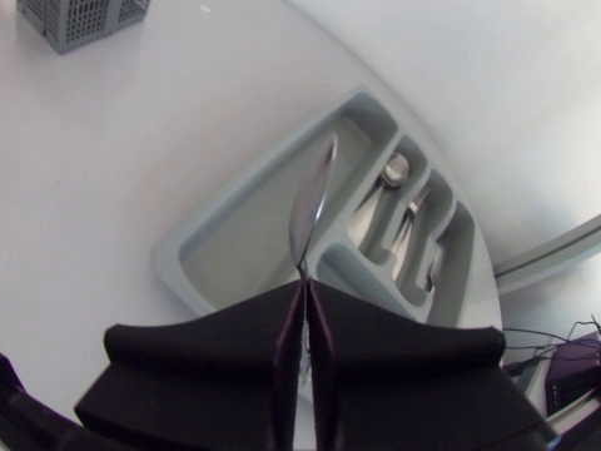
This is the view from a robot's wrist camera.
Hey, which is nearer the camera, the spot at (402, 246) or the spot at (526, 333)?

spot at (402, 246)

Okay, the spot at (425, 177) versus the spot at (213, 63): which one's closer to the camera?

spot at (213, 63)

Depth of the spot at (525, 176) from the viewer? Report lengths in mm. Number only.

550

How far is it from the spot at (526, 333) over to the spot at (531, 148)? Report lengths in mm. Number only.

723

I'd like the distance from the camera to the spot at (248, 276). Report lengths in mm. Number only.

228

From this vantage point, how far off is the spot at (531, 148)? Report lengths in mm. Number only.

498

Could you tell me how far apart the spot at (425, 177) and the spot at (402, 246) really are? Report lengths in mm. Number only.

100

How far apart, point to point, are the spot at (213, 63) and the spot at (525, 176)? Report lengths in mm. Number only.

730

